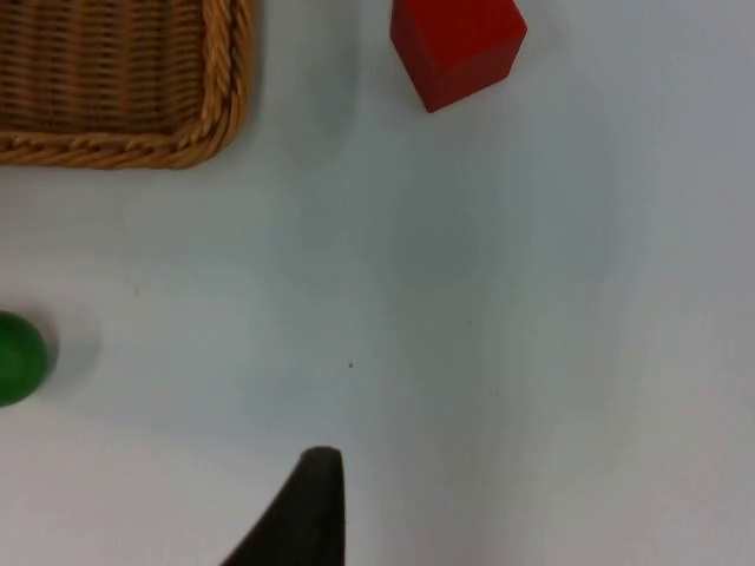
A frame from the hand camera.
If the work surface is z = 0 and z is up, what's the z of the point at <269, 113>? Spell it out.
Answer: zero centimetres
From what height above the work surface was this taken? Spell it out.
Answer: thirty-five centimetres
